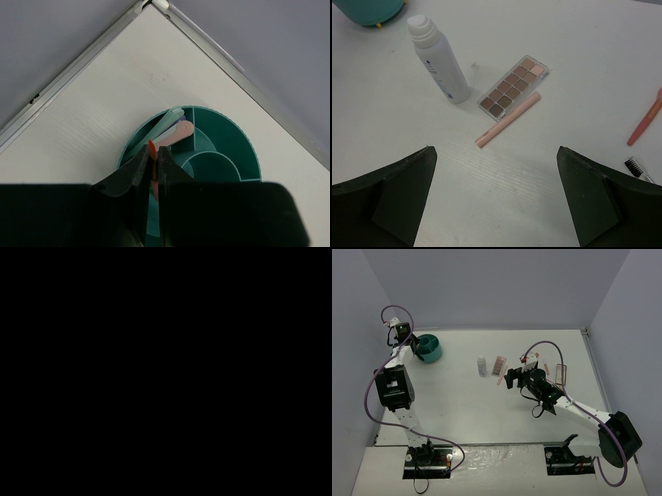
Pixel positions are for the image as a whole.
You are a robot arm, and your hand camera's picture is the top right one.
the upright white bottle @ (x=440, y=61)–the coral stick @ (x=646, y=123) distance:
30 centimeters
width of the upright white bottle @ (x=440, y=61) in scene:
4 centimeters
